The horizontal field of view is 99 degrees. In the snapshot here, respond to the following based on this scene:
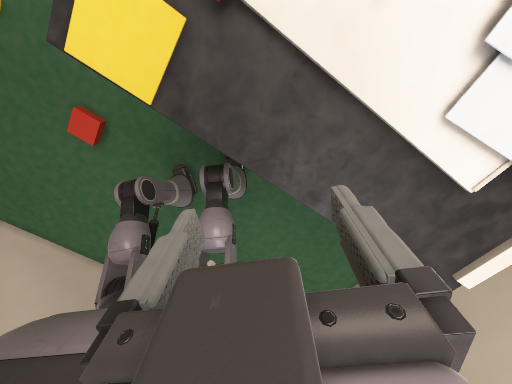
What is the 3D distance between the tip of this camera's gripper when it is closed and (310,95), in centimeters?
27.7

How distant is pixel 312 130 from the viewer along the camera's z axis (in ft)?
1.25

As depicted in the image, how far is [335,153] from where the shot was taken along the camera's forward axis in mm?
400

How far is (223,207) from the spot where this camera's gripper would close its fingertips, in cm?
55.4

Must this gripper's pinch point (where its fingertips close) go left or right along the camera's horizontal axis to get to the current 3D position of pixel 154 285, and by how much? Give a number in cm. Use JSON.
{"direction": "left", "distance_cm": 5.1}

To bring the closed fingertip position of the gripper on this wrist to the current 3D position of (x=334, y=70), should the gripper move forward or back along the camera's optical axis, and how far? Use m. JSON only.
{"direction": "forward", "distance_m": 0.168}

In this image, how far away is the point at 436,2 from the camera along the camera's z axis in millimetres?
287

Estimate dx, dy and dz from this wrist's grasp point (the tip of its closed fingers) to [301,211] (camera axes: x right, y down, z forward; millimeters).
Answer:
(271, 103, 1170)

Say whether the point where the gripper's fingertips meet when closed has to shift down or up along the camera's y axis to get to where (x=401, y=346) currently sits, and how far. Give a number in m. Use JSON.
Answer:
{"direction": "down", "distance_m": 0.020}

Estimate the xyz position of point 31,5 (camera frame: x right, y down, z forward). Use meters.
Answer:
(-0.928, -0.771, 0.903)

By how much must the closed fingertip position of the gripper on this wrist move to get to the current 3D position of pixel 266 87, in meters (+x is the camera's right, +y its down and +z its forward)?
(0.011, -0.185, 0.196)

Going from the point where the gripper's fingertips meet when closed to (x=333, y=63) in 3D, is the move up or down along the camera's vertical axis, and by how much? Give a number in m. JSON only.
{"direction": "up", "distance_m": 0.205}

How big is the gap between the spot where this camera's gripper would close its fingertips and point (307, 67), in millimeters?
286

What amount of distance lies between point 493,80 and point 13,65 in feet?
5.48

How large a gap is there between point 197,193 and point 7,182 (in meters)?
1.12

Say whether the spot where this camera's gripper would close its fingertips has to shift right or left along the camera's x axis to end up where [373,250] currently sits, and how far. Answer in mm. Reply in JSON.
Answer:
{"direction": "right", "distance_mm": 43}

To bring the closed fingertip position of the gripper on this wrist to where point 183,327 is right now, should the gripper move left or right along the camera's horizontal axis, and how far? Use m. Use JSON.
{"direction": "left", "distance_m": 0.020}

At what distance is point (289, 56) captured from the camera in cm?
33.2

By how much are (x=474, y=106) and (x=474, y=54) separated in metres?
0.07

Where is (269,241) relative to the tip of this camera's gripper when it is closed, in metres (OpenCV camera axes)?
(0.083, 0.311, 1.283)
